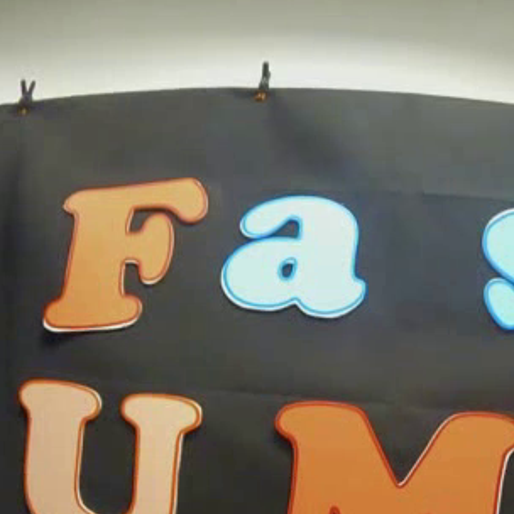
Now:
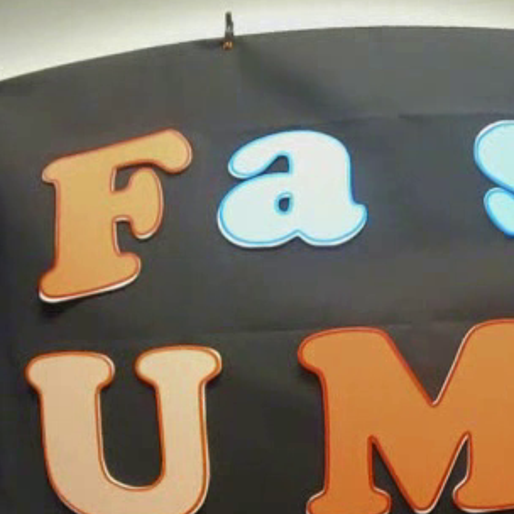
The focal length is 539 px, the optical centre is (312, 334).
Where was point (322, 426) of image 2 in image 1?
[288, 490]
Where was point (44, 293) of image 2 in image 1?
[48, 321]
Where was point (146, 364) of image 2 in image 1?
[131, 406]
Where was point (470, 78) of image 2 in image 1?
[493, 159]
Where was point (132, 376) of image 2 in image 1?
[117, 415]
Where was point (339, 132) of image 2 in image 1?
[352, 203]
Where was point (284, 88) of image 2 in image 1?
[308, 150]
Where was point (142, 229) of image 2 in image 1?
[149, 274]
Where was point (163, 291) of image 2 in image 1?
[158, 338]
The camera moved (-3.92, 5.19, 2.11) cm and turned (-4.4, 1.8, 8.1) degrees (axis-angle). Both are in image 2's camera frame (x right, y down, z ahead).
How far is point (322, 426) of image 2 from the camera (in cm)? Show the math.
In image 1: (288, 490)
Lens distortion: too large to triangulate
Estimated depth ≈ 69.3 cm
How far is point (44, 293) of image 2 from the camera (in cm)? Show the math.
In image 1: (48, 321)
Lens distortion: too large to triangulate
Estimated depth ≈ 75.1 cm
